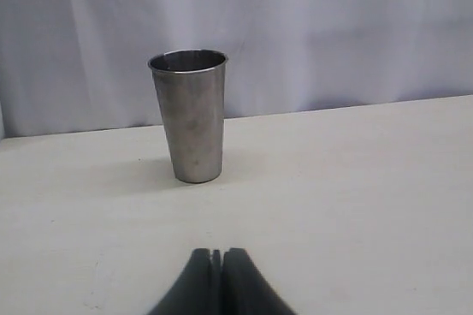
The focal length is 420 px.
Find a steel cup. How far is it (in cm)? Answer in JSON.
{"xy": [191, 115], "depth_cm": 46.1}
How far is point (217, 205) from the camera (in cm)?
47.2
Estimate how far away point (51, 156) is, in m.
0.601
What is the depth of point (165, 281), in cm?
37.7
